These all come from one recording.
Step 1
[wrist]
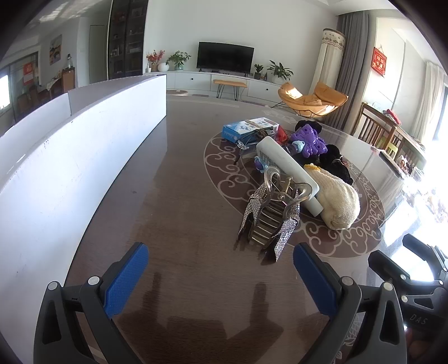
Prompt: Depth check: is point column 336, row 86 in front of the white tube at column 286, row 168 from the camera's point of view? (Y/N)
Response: N.

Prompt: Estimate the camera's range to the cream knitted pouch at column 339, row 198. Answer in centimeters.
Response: Approx. 15.6cm.

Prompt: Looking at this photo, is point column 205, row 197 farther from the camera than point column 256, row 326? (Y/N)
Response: Y.

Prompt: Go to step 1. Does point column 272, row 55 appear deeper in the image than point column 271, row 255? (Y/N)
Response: Y.

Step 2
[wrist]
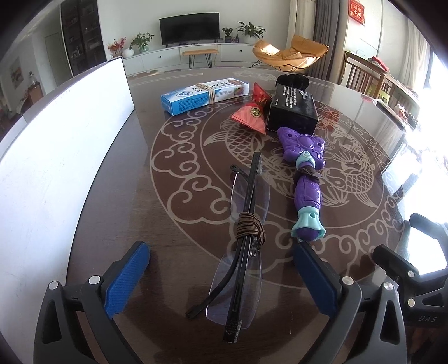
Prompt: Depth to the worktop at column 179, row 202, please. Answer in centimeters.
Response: Approx. 13.1cm.

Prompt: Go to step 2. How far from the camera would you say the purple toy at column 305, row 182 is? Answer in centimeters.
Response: Approx. 12.3cm.

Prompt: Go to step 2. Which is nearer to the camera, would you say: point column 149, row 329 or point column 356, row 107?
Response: Point column 149, row 329.

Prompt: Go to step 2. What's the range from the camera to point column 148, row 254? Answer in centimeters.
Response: Approx. 10.3cm.

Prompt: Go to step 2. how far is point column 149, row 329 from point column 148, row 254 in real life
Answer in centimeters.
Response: Approx. 5.2cm.

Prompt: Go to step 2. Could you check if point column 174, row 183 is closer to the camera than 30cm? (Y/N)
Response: Y.

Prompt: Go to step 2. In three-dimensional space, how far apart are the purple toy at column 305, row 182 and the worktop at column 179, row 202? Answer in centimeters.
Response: Approx. 10.0cm.

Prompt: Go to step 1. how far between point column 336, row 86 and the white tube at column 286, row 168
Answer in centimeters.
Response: Approx. 289.0cm.

